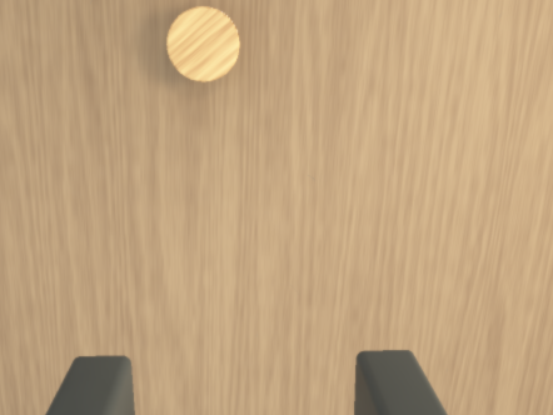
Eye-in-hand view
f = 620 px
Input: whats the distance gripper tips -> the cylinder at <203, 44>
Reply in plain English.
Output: 11.4 in away.
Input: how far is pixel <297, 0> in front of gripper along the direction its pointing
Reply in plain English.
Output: Still 12.0 in.
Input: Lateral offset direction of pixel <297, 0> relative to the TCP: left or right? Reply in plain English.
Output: Easy: right.
